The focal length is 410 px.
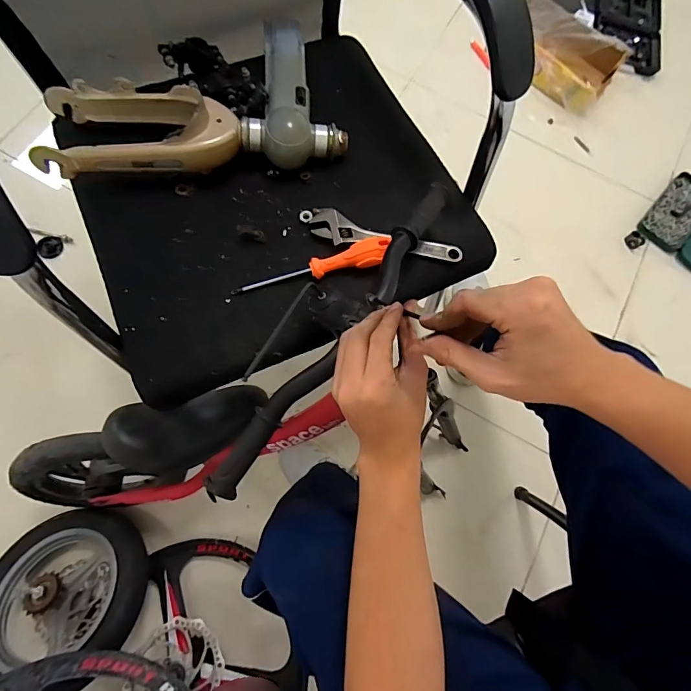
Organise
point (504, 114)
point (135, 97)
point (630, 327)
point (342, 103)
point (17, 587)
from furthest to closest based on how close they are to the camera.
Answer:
point (630, 327) → point (17, 587) → point (342, 103) → point (135, 97) → point (504, 114)

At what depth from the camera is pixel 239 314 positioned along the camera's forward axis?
481 mm

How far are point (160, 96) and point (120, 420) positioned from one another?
0.43m

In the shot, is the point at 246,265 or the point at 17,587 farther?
the point at 17,587

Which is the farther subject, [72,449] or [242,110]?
[72,449]

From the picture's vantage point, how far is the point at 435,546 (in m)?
0.83

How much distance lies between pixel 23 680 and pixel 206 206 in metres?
0.71

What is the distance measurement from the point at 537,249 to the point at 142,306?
39.15 inches

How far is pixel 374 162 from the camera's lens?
551 millimetres

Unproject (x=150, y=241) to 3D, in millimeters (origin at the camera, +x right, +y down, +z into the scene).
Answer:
(-236, -126, 490)

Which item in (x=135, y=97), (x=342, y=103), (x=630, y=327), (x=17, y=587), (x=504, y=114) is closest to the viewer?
(x=504, y=114)

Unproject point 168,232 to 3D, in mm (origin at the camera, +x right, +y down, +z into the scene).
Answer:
(-217, -139, 498)

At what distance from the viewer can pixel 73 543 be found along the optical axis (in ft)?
2.68

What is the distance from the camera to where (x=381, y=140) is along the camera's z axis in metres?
0.56

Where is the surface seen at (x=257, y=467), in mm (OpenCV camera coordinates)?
(-192, 265, 880)

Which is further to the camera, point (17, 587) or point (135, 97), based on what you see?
point (17, 587)

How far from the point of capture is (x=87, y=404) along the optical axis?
0.89 meters

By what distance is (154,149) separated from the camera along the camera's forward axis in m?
0.48

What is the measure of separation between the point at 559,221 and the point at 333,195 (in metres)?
0.83

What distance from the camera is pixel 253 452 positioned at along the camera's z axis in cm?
38.4

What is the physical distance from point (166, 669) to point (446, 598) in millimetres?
508

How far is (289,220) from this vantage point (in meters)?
0.52

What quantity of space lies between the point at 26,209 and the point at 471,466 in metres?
1.21
